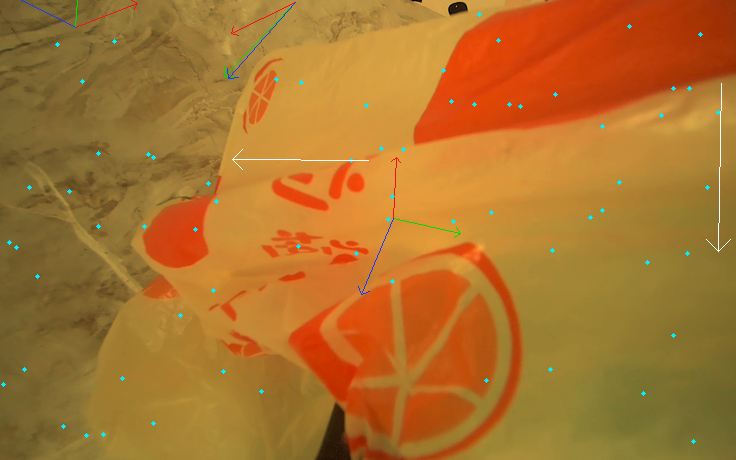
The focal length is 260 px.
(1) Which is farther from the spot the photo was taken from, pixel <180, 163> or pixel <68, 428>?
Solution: pixel <180, 163>
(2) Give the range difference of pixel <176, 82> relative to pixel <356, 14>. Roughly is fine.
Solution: -11 cm
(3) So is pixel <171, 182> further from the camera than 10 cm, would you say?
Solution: yes
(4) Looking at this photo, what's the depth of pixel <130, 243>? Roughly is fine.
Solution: 19 cm
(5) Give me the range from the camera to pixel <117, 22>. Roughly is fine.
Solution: 24 cm
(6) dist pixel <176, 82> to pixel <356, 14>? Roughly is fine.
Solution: 24 cm
